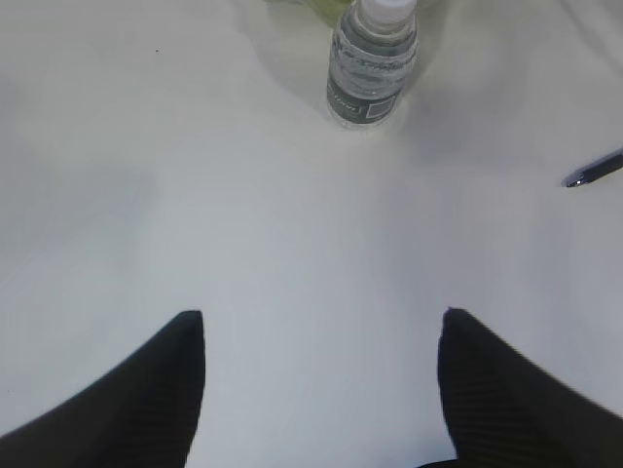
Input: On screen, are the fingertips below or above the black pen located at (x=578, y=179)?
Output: below
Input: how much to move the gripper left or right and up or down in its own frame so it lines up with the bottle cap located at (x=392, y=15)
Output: right: 4.1 cm; up: 8.2 cm
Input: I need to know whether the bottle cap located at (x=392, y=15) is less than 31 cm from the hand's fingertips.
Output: yes
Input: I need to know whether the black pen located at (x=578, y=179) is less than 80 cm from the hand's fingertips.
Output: yes
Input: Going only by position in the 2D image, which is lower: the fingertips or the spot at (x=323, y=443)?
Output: the spot at (x=323, y=443)
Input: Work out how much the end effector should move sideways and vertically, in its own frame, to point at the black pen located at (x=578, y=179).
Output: right: 22.6 cm; down: 4.6 cm
